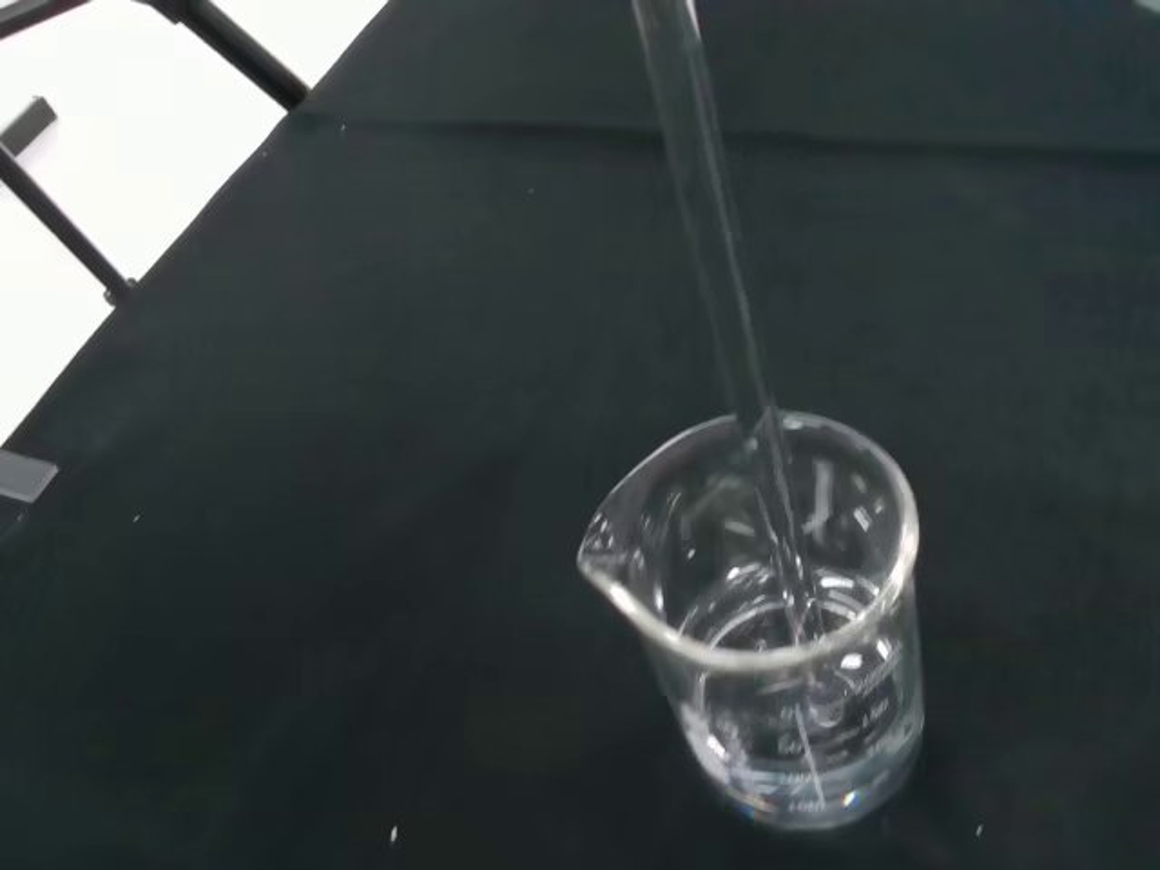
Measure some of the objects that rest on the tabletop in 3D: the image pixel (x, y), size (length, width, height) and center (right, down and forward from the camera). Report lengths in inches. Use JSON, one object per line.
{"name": "clear glass beaker", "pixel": [818, 733], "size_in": [2.6, 2.5, 3.8], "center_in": [1.9, 2.0, 10.8]}

